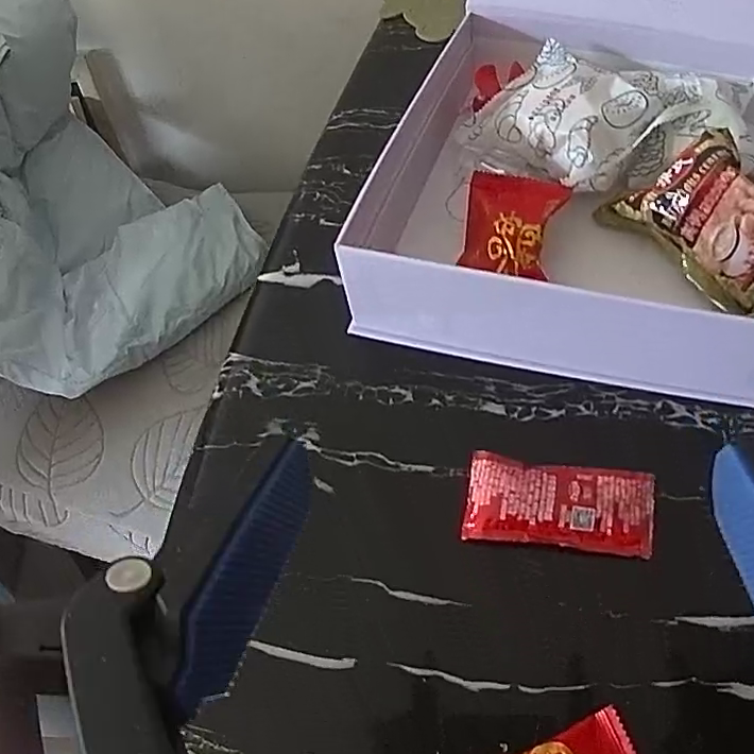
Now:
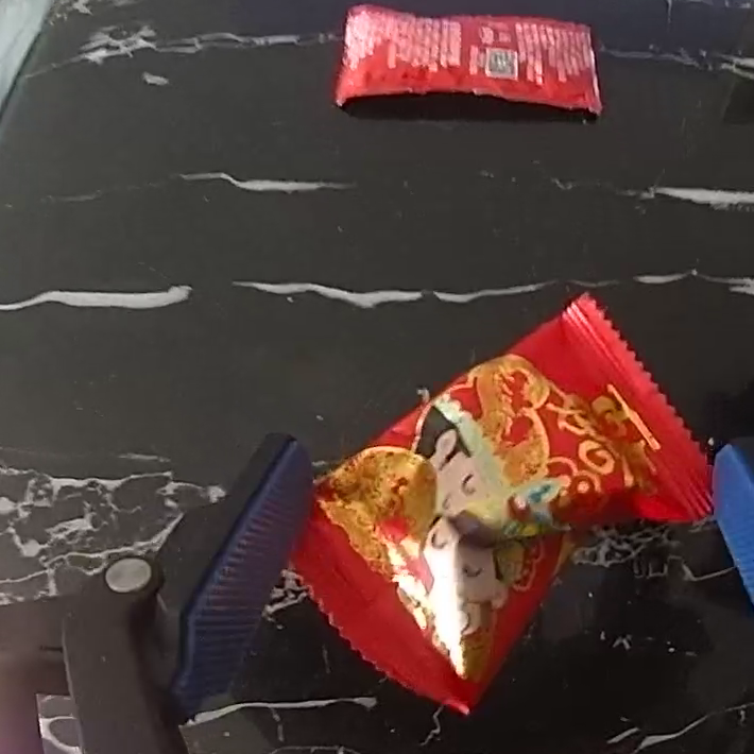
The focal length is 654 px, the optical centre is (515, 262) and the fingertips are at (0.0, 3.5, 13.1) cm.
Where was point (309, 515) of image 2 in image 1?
out of view
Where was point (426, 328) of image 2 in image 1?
[510, 711]
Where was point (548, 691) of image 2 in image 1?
out of view
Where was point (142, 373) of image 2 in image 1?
[322, 709]
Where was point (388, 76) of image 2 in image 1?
[499, 526]
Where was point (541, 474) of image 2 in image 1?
out of view
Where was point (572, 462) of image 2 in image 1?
out of view
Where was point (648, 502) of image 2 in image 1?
out of view
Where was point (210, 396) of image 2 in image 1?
[368, 731]
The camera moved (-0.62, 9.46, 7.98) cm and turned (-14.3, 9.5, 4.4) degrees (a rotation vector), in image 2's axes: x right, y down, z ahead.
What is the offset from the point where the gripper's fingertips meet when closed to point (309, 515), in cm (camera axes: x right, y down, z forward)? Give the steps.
In image 1: out of view, so can't triangulate
Depth by eye ≈ 11.1 cm
Right of the camera ≈ -3.8 cm
Down from the camera ≈ 4.7 cm
Offset = (right, down, depth) − fingertips = (-3.8, 4.7, 11.1) − (0.0, 3.5, 13.1) = (-3.8, 1.2, -2.0) cm
If I closed now, would that point be between the fingertips? maybe
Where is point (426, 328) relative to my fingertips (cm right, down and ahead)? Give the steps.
In image 1: (510, 711)
Lens distortion: too large to triangulate
Depth by eye ≈ 15.0 cm
Right of the camera = (x − centre x) × depth / focal length = (426 − 515) × 15.0 / 654 = -2.0 cm
Down from the camera = (y − centre y) × depth / focal length = (328 − 262) × 15.0 / 654 = 1.5 cm
Offset = (right, down, depth) − fingertips = (-2.0, 1.5, 15.0) − (0.0, 3.5, 13.1) = (-2.0, -2.0, 1.9) cm
If I closed now, would that point be between the fingertips? no
